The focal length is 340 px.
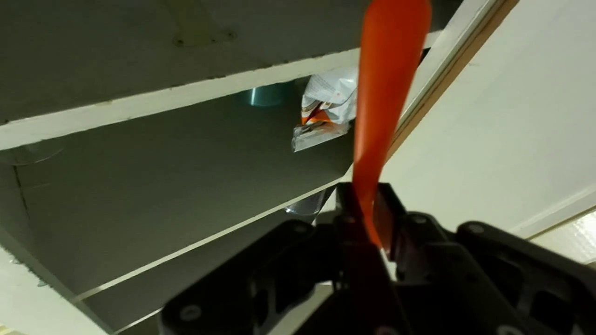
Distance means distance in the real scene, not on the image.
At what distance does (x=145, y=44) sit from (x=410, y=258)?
209mm

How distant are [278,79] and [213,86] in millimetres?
54

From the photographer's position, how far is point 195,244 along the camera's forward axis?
456mm

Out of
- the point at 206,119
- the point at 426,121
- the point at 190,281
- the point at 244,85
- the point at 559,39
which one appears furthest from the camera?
the point at 190,281

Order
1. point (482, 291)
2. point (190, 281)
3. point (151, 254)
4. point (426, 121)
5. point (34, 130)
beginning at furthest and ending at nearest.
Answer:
point (190, 281)
point (151, 254)
point (426, 121)
point (34, 130)
point (482, 291)

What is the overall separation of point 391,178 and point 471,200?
15.7cm

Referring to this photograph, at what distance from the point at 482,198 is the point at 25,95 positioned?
57.8 centimetres

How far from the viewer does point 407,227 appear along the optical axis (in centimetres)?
12.3

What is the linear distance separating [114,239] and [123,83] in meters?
0.300

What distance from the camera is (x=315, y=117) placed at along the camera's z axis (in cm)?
41.5

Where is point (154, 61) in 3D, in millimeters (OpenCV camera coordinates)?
(-93, -69, 218)

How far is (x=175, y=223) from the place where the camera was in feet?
1.508

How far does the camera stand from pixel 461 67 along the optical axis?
1.098 feet

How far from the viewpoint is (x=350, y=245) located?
0.103 metres

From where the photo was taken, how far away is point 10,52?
0.636 feet

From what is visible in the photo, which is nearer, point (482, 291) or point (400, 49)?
point (482, 291)

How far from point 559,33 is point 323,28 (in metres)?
0.210

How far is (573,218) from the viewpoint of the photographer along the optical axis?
2.325 ft

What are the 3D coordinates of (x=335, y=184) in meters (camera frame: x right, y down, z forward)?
(0.062, 0.029, 0.614)

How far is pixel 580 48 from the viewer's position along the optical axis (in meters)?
0.314

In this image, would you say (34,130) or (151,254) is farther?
(151,254)

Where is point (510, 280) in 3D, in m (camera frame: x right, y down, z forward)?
(0.067, 0.036, 0.110)

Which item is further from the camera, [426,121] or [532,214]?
[532,214]
